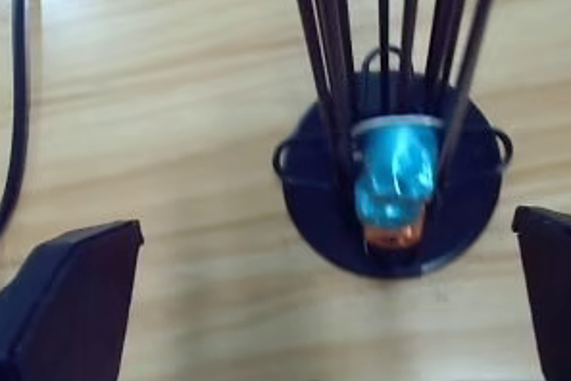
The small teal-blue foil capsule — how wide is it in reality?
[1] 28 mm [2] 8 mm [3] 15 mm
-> 1
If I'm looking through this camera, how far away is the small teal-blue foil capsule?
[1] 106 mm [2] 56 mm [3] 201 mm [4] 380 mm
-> 3
